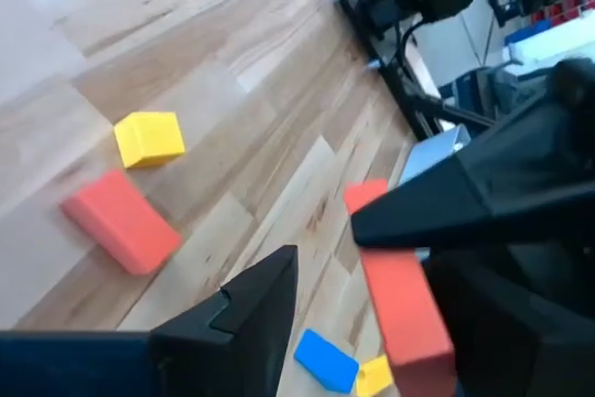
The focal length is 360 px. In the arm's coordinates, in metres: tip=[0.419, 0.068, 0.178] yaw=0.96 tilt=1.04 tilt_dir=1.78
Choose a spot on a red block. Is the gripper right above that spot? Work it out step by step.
Red block: at (108, 207)
Going straight down, the gripper lands at: (370, 264)
Error right in the image ~ -0.029 m
Error up in the image ~ 0.046 m
Image right, in the arm's axes = (cos(yaw), sin(yaw)) = (cos(0.96), sin(0.96)) = (0.574, 0.819)
Image up, in the arm's axes = (-sin(yaw), cos(yaw)) = (-0.819, 0.574)
Move = error right * image right + error up * image up = -0.029 * (0.574, 0.819) + 0.046 * (-0.819, 0.574) = (-0.054, 0.003) m
New position = tip + move = (0.419, 0.068) + (-0.054, 0.003) = (0.365, 0.071) m
Distance to move = sqrt((-0.054)**2 + 0.003**2) = 0.054 m
Lined up (within 0.02 m)? 0.054 >= 0.02, so no
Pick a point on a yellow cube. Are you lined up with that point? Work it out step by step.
Yellow cube: at (148, 132)
Going straight down, the gripper lands at: (370, 264)
Error right in the image ~ -0.017 m
Error up in the image ~ 0.101 m
Image right, in the arm's axes = (cos(yaw), sin(yaw)) = (cos(0.96), sin(0.96)) = (0.574, 0.819)
Image up, in the arm's axes = (-sin(yaw), cos(yaw)) = (-0.819, 0.574)
Move = error right * image right + error up * image up = -0.017 * (0.574, 0.819) + 0.101 * (-0.819, 0.574) = (-0.092, 0.044) m
New position = tip + move = (0.419, 0.068) + (-0.092, 0.044) = (0.327, 0.112) m
Distance to move = sqrt((-0.092)**2 + 0.044**2) = 0.102 m
Lined up (within 0.02 m)? 0.102 >= 0.02, so no
